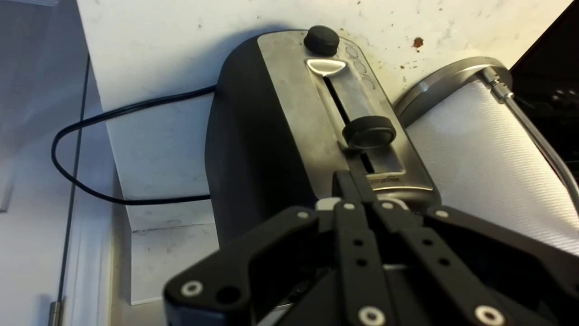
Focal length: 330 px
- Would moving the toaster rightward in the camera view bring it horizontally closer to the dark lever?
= yes
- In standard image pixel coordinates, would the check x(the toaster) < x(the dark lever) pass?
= yes
